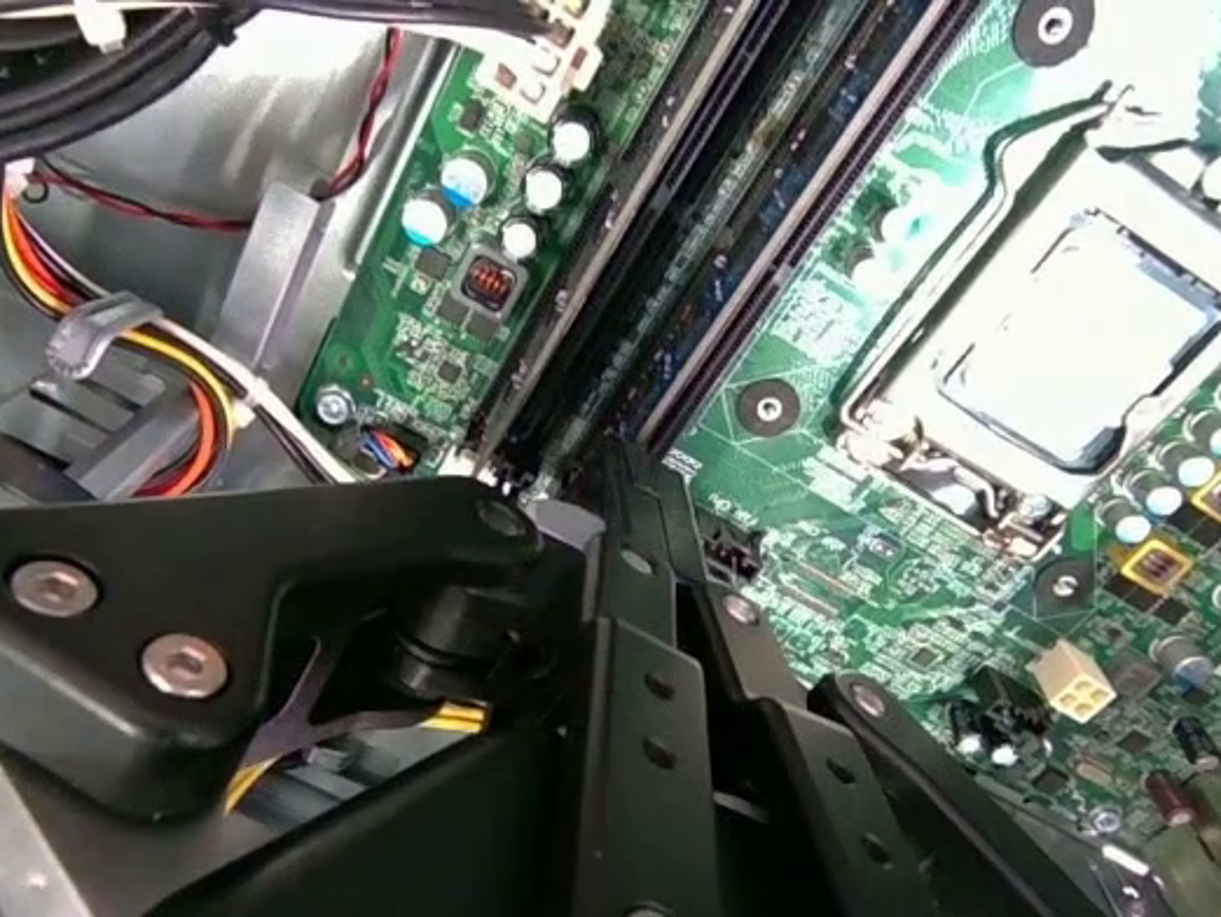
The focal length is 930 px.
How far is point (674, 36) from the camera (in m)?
0.147
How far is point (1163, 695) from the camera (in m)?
0.206
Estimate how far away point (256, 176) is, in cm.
17.9
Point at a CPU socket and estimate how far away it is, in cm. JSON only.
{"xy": [1095, 286], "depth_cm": 15.7}
